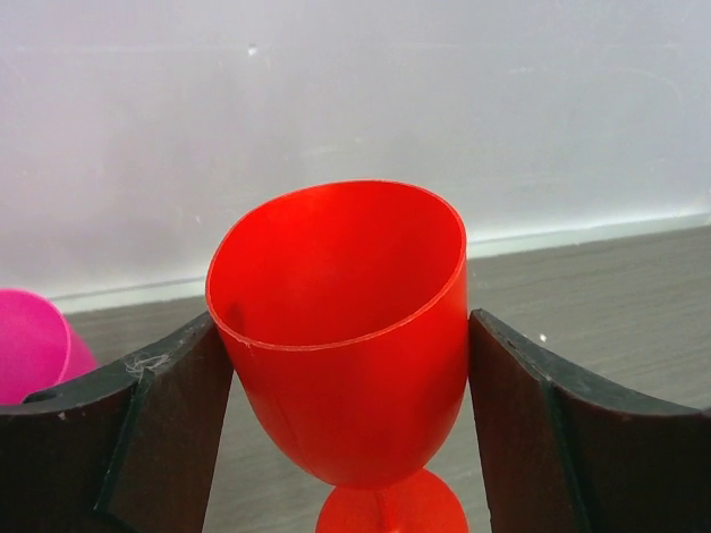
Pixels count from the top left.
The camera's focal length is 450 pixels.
1. Okay, the point at [265, 311] versus the point at [616, 147]: which one's closer to the camera? Tell me briefly.
It looks like the point at [265, 311] is nearer.
2. The point at [546, 167] — depth? Tell me briefly.
Its depth is about 43.8 centimeters.
3. how far away is the point at [235, 328] from the camera in this shot
Tell me briefly.
Somewhere near 13.7 centimeters.
4. Is the point at [163, 51] more than 11 centimeters from where the picture was taken? (Y/N)
Y.
5. What's the distance to the point at [90, 147] from the camera position? Tell me briefly.
Estimated at 29.7 centimeters.
6. Range to the point at [111, 391]? Tell me briefly.
7.6 centimeters from the camera.
7. Say how far the point at [163, 51] is from the point at [616, 147]. Tell me briefly.
It comes to 41.4 centimeters.
